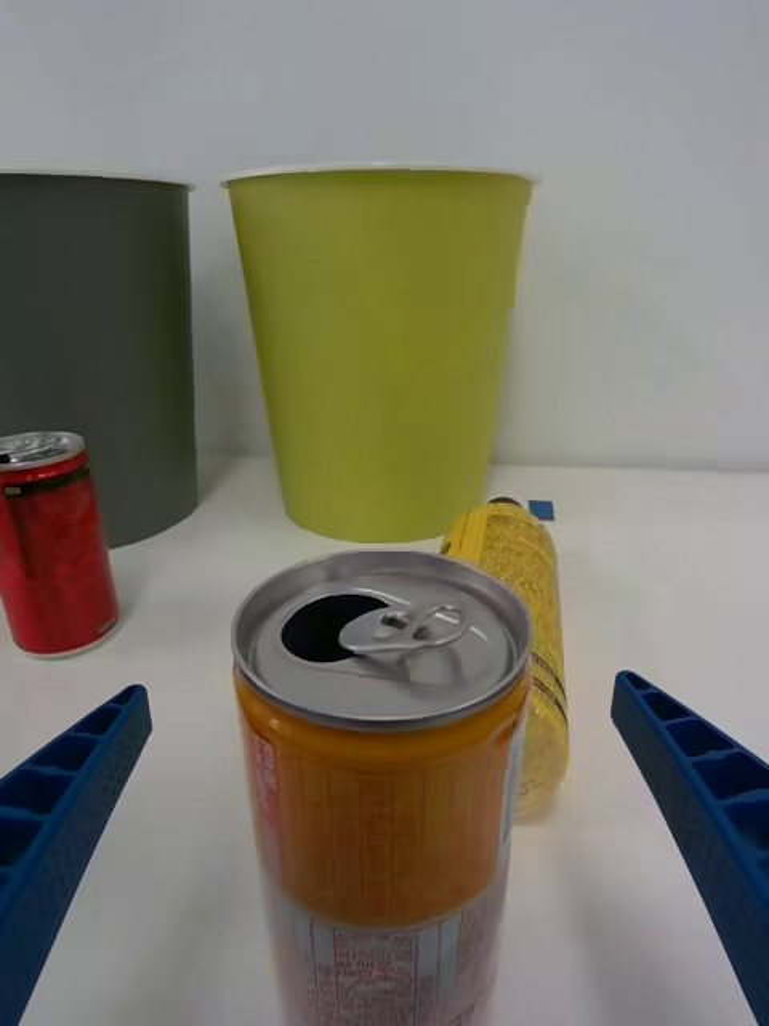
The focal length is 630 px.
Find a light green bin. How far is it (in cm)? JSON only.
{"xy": [380, 345], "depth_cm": 37.1}
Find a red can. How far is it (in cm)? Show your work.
Location: (53, 542)
Edges: (27, 434), (69, 653)
Size in pixels = sqrt((69 - 27)^2 + (653 - 434)^2) = 223 px
Real size: about 11.1 cm
Depth = focal length * real size / size in pixels = 630 * 11.1 / 223 = 31.4 cm
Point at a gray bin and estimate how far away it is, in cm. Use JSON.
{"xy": [96, 345], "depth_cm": 37.0}
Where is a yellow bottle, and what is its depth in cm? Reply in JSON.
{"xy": [542, 601], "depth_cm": 25.9}
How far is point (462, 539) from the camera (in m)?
0.31
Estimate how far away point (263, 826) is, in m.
0.11
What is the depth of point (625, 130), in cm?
46.0
